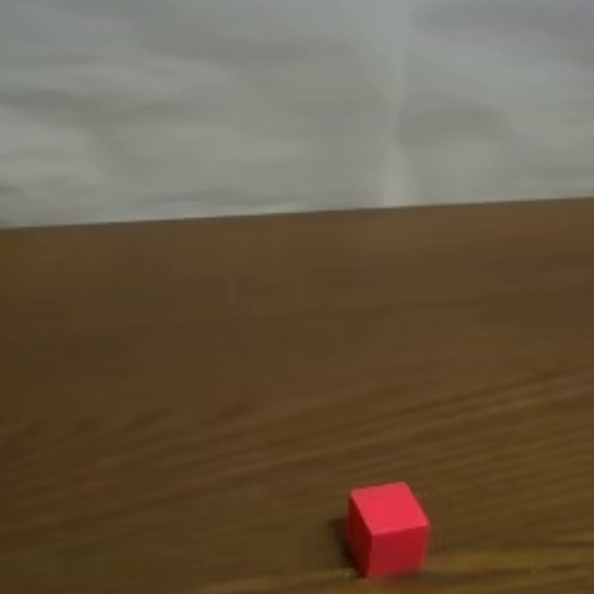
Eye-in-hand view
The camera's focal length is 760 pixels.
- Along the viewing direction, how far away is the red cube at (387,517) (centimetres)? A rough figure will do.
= 31
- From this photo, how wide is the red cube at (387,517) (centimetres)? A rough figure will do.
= 3
